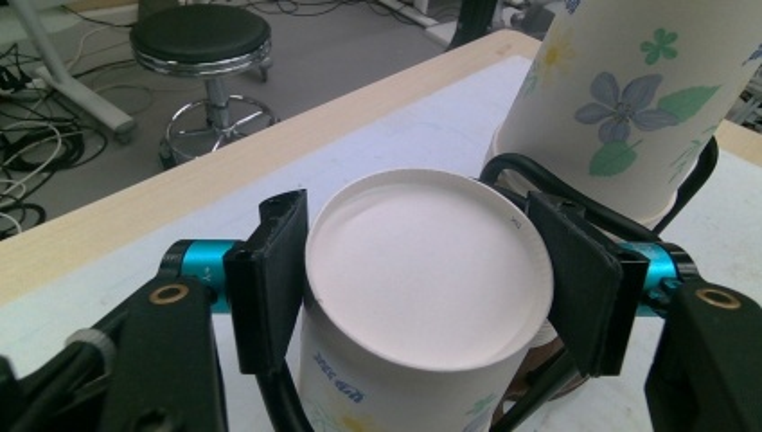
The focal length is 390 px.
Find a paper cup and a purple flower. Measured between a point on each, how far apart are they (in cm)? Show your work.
Paper cup: pixel (426, 305), depth ≈ 8.3 cm
Purple flower: pixel (622, 110), depth ≈ 11.3 cm
Offset across the image ≈ 7.8 cm
Depth offset = 11.3 − 8.3 = 3.0 cm
Distance = √(offset across the image² + depth offset²) = √(7.8² + 3.0²) = 8.4 cm
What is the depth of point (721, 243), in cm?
29.6
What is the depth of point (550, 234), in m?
0.092
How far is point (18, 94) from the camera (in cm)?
135.4
